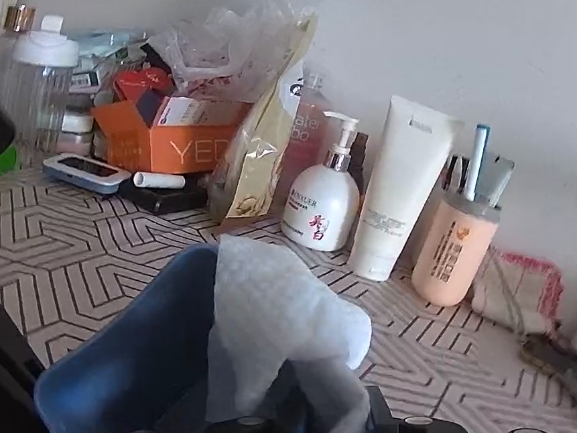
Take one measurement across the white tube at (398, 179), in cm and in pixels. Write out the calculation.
True span ≈ 18.2 cm
Edges: (360, 275), (428, 108)
Span in pixels = √((428 − 360)² + (275 − 108)²) = 180 px
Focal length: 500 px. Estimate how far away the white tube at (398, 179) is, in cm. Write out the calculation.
Distance = focal length × true span ÷ span in pixels = 500 × 18.2 ÷ 180 = 50.6 cm
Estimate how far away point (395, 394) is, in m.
0.345
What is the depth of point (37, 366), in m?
0.154
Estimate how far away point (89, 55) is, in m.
0.523
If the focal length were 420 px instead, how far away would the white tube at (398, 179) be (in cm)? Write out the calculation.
Distance = focal length × true span ÷ span in pixels = 420 × 18.2 ÷ 180 = 42.5 cm
